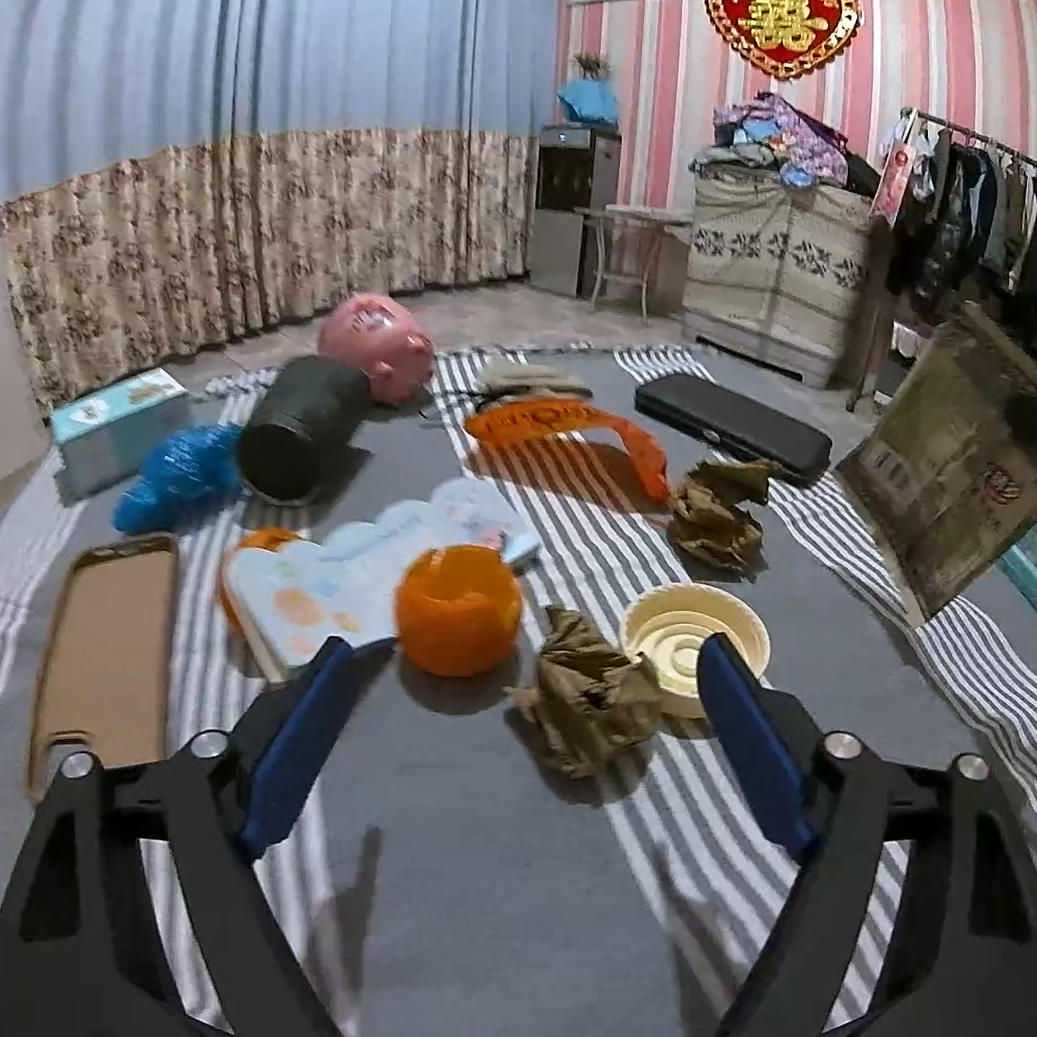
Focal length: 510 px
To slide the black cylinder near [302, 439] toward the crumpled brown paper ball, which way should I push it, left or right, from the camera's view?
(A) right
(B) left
(A)
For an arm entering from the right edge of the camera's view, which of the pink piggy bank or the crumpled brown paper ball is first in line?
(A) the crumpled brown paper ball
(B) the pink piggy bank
(A)
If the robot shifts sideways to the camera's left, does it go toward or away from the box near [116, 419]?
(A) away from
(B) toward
(B)
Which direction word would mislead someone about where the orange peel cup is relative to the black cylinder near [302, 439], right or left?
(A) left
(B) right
(A)
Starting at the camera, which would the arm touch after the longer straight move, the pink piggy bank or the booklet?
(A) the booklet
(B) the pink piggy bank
(B)
